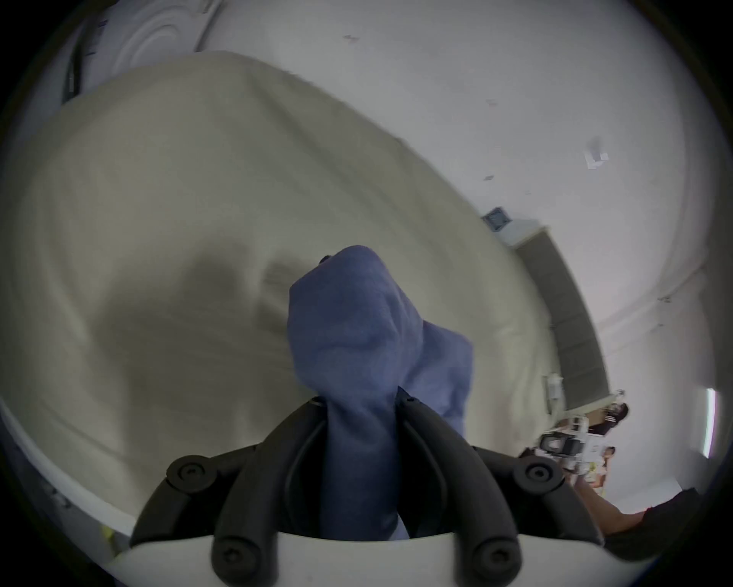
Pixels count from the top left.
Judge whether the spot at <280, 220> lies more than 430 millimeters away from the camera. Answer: No.
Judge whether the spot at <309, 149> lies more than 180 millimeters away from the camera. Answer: Yes.
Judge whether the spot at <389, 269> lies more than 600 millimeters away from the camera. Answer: No.
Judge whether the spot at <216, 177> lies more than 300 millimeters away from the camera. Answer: No.
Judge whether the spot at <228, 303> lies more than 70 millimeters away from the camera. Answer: Yes.
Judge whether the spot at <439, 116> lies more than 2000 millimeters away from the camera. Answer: No.
